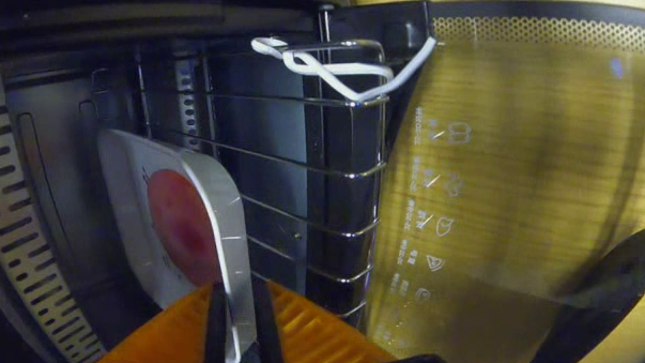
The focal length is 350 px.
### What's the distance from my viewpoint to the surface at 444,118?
14.0 centimetres.

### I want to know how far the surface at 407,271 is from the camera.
17.3 centimetres.

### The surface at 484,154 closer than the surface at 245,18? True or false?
False.

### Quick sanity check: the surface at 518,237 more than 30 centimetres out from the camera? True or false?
False.

